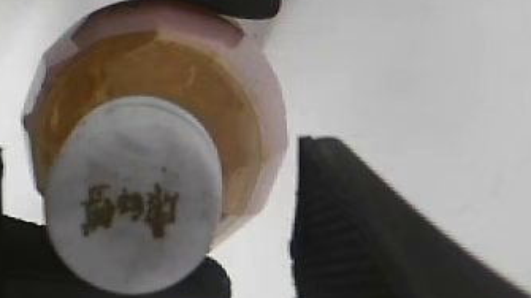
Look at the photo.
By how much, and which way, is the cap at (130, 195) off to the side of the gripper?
left 0.003 m
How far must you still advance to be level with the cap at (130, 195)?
around 0.006 m
